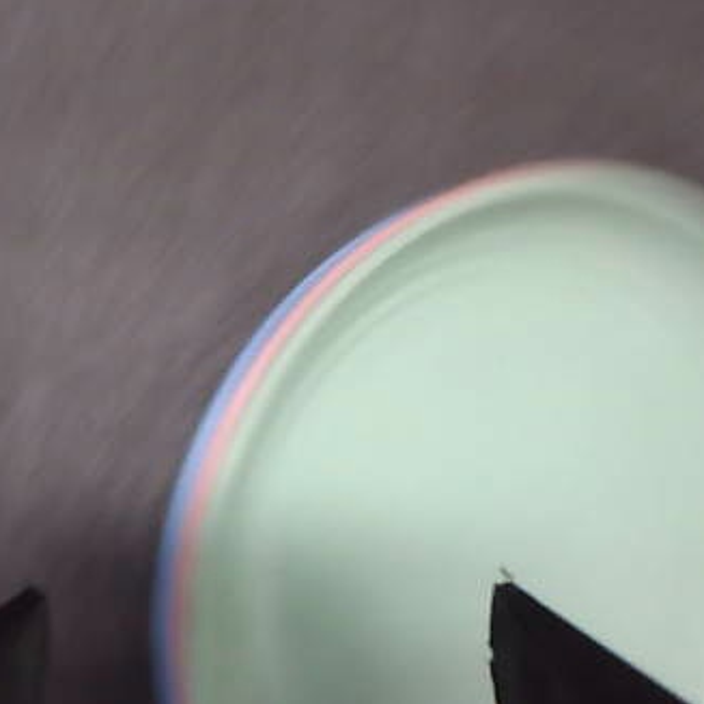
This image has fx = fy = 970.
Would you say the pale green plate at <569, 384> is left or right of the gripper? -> right
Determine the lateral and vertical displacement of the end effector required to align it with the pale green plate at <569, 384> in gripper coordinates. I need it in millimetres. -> right 87 mm / down 30 mm
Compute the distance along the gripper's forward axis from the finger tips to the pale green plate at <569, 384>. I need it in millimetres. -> 160 mm
